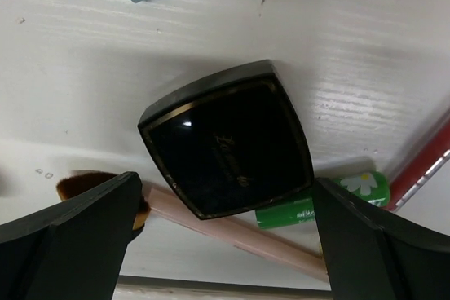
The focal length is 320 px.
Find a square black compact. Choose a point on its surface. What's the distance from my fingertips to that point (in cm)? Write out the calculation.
Where the fingertips would meet: at (224, 181), depth: about 14.9 cm
Square black compact: at (229, 151), depth: about 13.8 cm
Ahead = object depth - fingertip depth = 13.8 - 14.9 = -1.1 cm
Right of the fingertips: about 0.3 cm
Down from the fingertips: about -1.4 cm
Straight-line distance = sqrt(ahead^2 + right^2 + down^2) = sqrt((-1.1)^2 + 0.3^2 + (-1.4)^2) = 1.8 cm
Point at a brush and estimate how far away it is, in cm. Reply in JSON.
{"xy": [237, 233], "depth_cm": 18.2}
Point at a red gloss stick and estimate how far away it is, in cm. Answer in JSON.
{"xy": [449, 143], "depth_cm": 14.8}
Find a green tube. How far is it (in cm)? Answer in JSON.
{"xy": [296, 211], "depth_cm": 16.2}
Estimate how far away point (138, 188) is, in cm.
15.4
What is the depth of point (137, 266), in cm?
20.9
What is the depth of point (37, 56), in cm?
13.4
